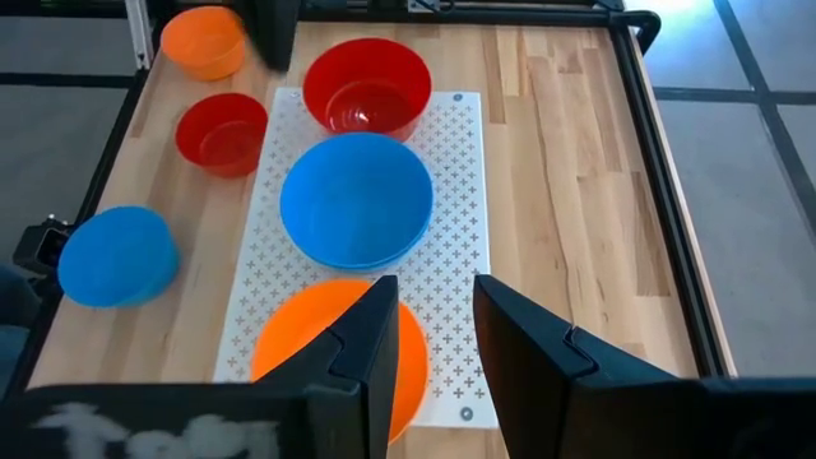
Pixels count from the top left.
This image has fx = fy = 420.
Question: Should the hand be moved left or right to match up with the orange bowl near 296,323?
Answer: Hmm, left.

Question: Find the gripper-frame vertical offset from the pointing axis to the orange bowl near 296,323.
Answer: Move the gripper 12 centimetres down.

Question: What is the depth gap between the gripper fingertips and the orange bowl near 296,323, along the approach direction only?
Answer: Something like 16 centimetres.

